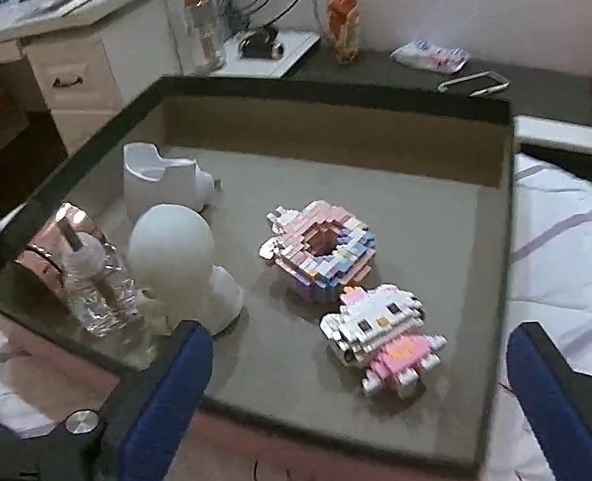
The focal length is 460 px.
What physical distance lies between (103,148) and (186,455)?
22.3cm

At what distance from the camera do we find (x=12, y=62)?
1.923m

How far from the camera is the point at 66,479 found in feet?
0.204

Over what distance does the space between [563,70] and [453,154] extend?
1027 millimetres

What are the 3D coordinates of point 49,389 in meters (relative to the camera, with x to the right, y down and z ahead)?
(-0.143, 0.086, 0.230)

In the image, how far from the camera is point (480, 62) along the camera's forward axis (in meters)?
1.091

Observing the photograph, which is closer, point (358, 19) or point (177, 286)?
point (177, 286)

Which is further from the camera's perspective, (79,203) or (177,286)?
(79,203)

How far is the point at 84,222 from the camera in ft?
0.858

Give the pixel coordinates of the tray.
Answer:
[505, 219]

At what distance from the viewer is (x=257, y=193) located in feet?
1.047

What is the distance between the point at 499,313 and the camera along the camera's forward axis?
0.560 ft

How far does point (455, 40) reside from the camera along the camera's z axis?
1.109 meters

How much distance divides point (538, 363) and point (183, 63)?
1.250 m

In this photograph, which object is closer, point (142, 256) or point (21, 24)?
point (142, 256)

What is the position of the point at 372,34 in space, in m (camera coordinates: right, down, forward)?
(0.206, -0.578, 1.199)

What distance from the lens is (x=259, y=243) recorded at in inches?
11.24

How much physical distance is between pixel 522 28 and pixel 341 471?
1.202 meters
